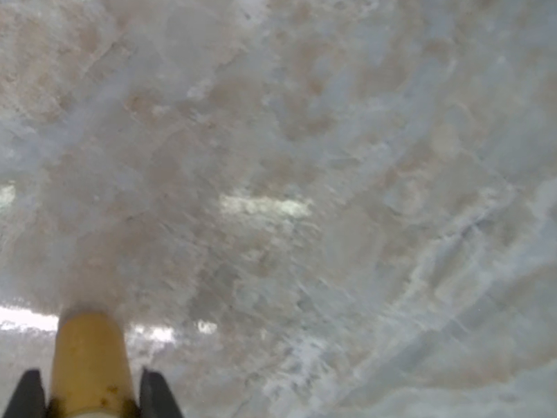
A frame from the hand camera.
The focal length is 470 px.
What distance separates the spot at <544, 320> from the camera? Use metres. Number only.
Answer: 0.150
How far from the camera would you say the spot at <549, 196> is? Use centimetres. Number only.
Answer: 13.9
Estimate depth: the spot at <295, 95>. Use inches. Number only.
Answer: 4.5
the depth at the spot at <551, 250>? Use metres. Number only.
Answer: 0.144
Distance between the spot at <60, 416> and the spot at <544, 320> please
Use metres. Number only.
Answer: 0.119
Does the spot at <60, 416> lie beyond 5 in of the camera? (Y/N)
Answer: N
